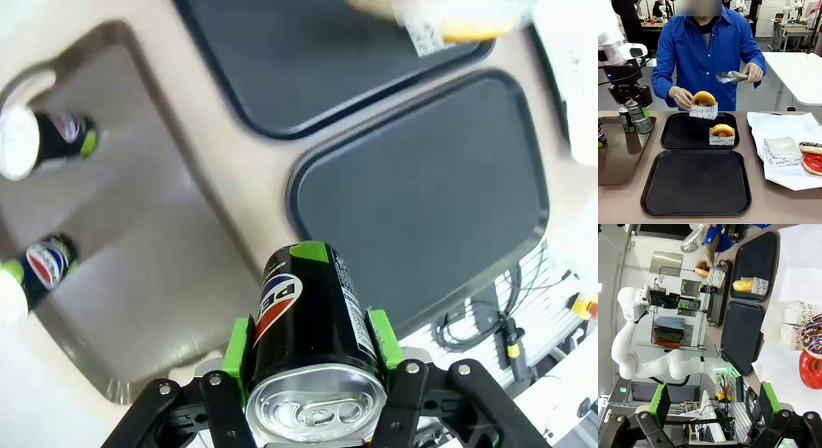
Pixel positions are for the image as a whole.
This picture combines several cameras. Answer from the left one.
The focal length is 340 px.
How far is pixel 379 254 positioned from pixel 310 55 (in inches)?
9.11

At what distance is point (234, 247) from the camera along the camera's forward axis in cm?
35.6

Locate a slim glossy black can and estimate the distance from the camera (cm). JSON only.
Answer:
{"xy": [304, 304], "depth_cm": 13.2}

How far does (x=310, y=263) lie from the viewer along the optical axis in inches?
6.46

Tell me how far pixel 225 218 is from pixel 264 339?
9.51 inches

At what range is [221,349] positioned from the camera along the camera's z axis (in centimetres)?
38.7

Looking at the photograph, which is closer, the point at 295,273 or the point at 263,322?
the point at 263,322

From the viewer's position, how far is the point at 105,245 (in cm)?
33.2

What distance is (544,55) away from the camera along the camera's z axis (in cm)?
32.2

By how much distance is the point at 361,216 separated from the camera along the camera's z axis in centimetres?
36.7

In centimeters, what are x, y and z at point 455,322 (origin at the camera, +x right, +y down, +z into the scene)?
(31.2, 19.1, 61.4)

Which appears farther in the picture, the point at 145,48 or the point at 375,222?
the point at 375,222

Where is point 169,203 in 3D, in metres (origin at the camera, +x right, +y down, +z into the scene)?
(-0.134, -0.025, 0.332)

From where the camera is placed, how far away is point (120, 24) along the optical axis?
0.25 meters

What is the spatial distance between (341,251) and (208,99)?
21.5 centimetres

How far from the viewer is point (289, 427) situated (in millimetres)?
100

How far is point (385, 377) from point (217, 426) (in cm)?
5.6

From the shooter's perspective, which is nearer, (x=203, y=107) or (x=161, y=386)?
(x=161, y=386)
